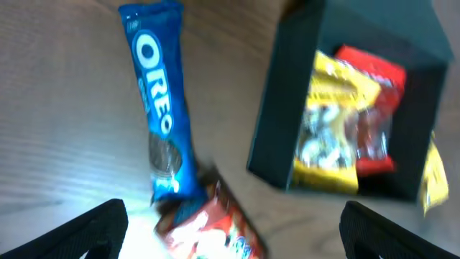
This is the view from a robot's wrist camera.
For alignment with the glossy blue packet located at (152, 21), what lateral step should the arm take? Answer in a sentence.
In the left-right direction, the glossy blue packet located at (152, 21) is displaced from the claw by 2.6 inches left.
For alignment with the red packet located at (384, 71), what lateral step should the arm take? Answer in a sentence.
In the left-right direction, the red packet located at (384, 71) is displaced from the claw by 7.7 inches right.
How far forward must the end effector still travel before its fingertips draw level with the glossy blue packet located at (152, 21)? Answer in a sentence.
The forward distance from the fingertips along the gripper's axis to the glossy blue packet located at (152, 21) is 5.7 inches.
Estimate the camera's range to the red packet located at (384, 71). Answer in a sentence.
The depth of the red packet located at (384, 71) is 11.6 inches.
